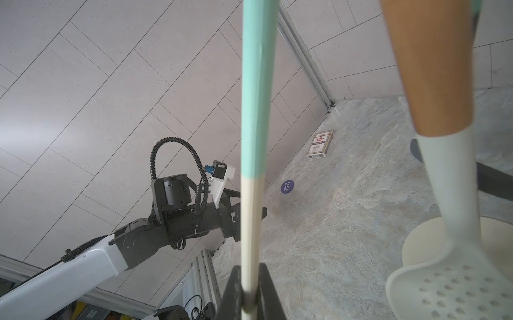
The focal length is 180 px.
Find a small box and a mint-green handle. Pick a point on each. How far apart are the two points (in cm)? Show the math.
Small box: pixel (321, 140), depth ≈ 58.9 cm
Mint-green handle: pixel (260, 10), depth ≈ 4.1 cm
Offset across the image ≈ 24.3 cm
Depth offset = 58.9 - 4.1 = 54.8 cm
Distance = √(offset across the image² + depth offset²) = √(24.3² + 54.8²) = 59.9 cm
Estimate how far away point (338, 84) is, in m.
0.62
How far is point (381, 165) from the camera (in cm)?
41.1
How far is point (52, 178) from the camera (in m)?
0.50
